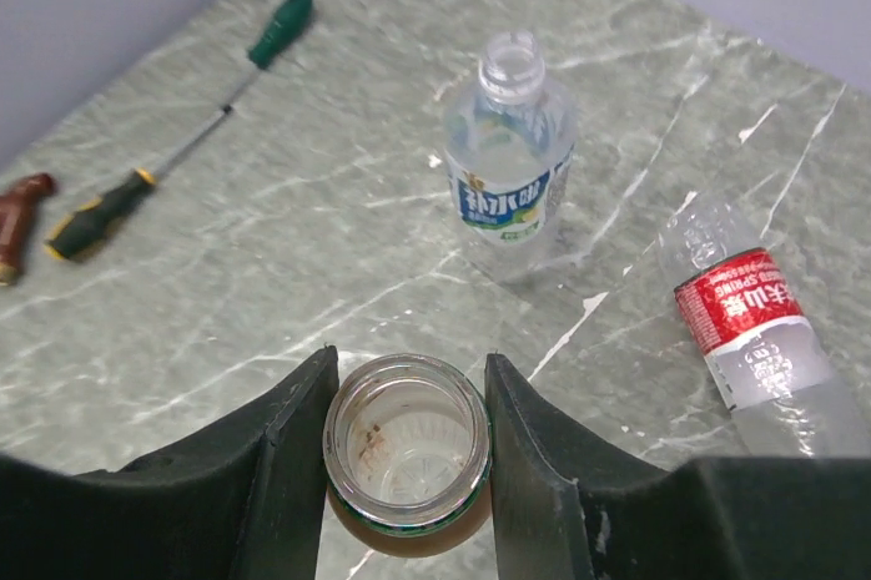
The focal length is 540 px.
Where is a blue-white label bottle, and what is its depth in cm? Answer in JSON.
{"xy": [508, 161], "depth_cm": 27.9}
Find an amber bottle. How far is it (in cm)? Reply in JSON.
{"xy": [407, 449], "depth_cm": 12.9}
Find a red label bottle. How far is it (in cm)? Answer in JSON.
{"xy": [760, 331], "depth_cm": 31.9}
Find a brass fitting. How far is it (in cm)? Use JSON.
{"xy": [0, 218], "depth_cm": 47.0}
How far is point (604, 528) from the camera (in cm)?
4.7
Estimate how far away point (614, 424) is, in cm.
36.5
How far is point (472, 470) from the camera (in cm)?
12.6
